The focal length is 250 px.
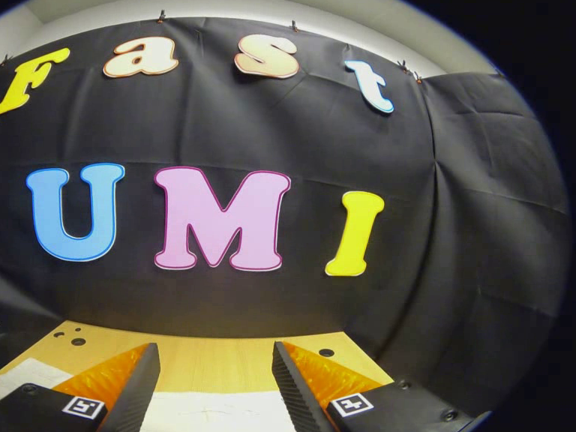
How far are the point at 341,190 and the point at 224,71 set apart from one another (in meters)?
0.48

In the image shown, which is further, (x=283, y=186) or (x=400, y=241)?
(x=400, y=241)

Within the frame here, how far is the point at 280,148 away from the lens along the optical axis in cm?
59.3

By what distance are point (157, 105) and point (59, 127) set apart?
1.001ft

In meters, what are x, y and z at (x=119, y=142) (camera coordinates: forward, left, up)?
(0.464, 0.395, 0.226)

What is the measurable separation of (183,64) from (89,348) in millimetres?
1004

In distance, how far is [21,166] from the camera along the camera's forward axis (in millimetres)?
350

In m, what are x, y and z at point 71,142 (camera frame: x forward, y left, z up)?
(0.421, 0.545, 0.256)

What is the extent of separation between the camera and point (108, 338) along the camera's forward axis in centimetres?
52.0

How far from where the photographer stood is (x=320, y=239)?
681mm

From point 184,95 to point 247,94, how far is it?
0.520 ft

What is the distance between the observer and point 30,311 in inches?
15.84

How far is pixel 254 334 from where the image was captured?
706mm

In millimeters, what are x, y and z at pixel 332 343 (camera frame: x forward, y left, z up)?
(762, -198, -506)

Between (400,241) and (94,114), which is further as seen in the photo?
(400,241)

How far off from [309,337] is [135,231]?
72.7 centimetres

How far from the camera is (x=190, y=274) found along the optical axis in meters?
0.59

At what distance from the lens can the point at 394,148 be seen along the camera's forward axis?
70.2 centimetres

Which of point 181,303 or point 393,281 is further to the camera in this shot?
point 393,281

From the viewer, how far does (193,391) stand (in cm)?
40.2

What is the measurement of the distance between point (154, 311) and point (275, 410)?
48.1cm
